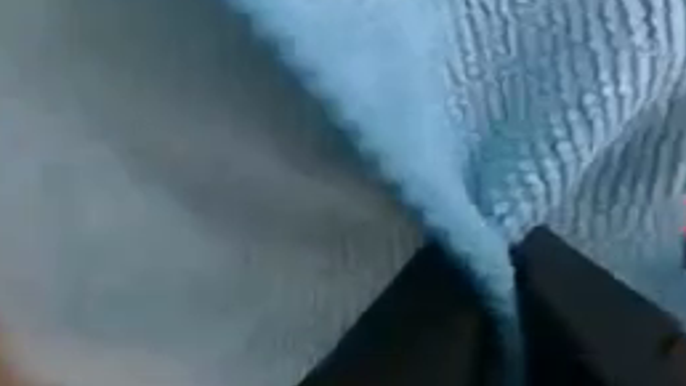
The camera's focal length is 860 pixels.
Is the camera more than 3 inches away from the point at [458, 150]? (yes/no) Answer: Yes.
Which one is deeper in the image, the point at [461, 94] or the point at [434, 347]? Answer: The point at [461, 94].
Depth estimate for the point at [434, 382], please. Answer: About 2.6 inches.
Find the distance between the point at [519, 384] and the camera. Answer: About 3.6 inches.
